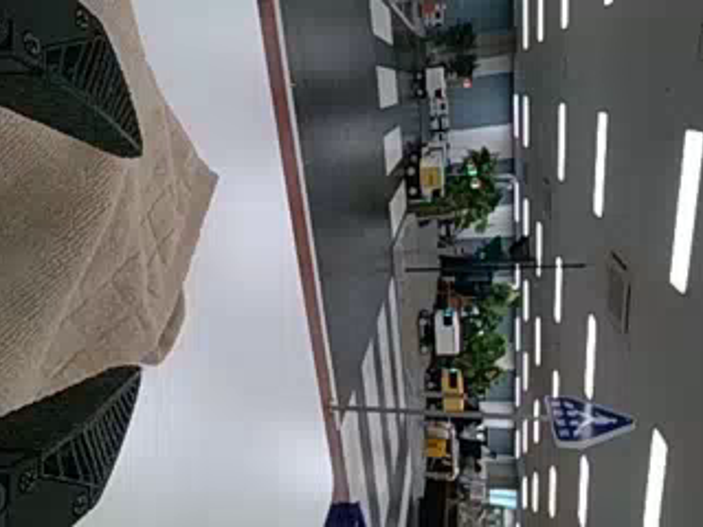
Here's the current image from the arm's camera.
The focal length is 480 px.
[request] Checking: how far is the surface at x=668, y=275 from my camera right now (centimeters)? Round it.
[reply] The range from the camera to the surface at x=668, y=275 is 424 cm.
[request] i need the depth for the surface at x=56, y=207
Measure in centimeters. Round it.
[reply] Relative to the camera, the surface at x=56, y=207 sits at a depth of 26 cm.
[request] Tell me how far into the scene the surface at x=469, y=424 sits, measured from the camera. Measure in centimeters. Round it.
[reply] The camera sees the surface at x=469, y=424 at a depth of 936 cm.
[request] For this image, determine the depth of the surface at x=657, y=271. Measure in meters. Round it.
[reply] Looking through the camera, the surface at x=657, y=271 is about 4.49 m away.
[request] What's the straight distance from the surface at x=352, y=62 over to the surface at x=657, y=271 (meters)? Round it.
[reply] Straight-line distance, the surface at x=352, y=62 to the surface at x=657, y=271: 3.56 m.
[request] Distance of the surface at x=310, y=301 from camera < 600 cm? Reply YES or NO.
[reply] YES.
